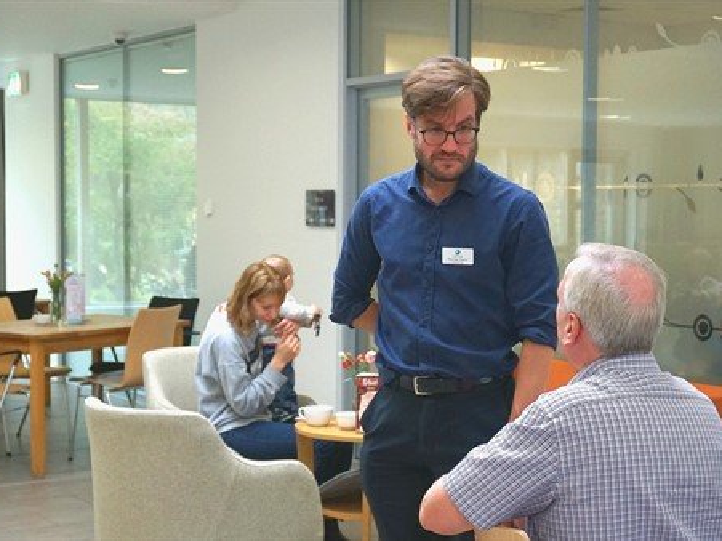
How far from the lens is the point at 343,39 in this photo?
26.5 feet

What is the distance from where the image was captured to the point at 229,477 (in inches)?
162

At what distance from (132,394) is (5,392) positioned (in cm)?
179

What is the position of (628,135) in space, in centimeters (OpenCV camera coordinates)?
(131, -66, 635)

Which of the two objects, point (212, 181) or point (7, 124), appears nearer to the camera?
point (212, 181)

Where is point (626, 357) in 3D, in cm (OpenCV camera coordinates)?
(44, 14, 215)

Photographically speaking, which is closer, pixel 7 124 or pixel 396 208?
pixel 396 208

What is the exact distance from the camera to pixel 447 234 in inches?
110

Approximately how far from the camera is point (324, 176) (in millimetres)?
8255

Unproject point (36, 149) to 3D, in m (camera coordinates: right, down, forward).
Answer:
(-3.03, -1.13, 12.22)

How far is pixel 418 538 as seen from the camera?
2.80m

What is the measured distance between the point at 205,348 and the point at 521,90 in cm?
268

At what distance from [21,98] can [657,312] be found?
434 inches

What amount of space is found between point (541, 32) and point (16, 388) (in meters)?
3.51

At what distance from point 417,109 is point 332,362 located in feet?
18.6

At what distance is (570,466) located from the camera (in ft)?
6.81

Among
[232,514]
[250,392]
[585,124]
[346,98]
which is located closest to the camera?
[232,514]

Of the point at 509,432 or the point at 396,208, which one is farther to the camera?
the point at 396,208

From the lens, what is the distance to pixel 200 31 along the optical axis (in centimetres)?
946

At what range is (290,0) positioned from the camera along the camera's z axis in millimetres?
8485

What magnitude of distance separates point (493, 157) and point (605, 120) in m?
0.90

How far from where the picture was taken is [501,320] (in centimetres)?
277

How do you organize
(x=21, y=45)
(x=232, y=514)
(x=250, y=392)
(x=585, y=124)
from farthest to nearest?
(x=21, y=45), (x=585, y=124), (x=250, y=392), (x=232, y=514)
